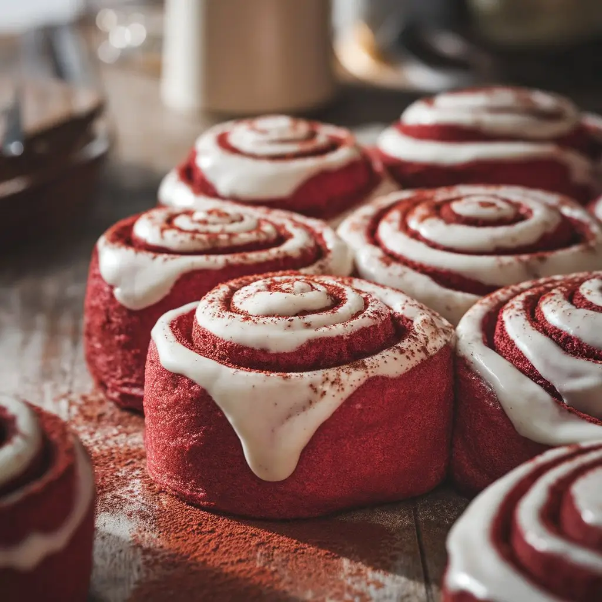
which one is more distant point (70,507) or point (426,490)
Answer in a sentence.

The more distant is point (426,490).

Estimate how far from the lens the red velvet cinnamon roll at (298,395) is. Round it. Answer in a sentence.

That's 0.37 meters.

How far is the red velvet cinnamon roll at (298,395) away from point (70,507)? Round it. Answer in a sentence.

The distance is about 0.07 meters.

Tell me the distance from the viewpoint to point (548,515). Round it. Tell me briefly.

0.32 meters.

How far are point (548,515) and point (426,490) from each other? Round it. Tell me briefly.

approx 0.08 meters

